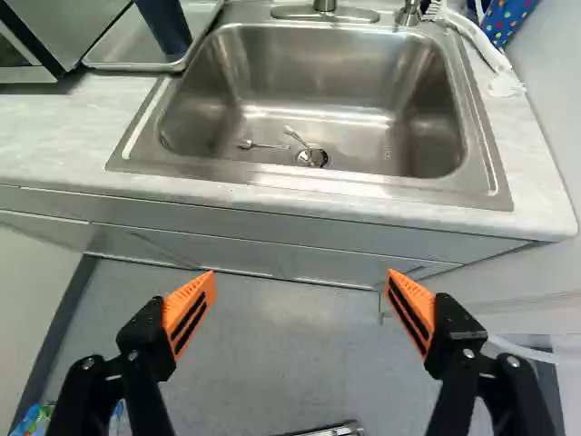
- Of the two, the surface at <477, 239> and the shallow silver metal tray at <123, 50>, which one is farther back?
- The more distant is the shallow silver metal tray at <123, 50>.
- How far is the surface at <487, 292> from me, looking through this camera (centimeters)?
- Close to 42 centimeters.
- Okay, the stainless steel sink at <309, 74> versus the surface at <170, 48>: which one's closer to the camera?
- The surface at <170, 48> sits closer.
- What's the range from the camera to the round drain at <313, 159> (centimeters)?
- The round drain at <313, 159> sits about 57 centimeters away.
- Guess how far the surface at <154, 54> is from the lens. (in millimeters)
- Roughly 438 millimeters.
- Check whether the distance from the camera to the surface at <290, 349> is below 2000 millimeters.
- yes
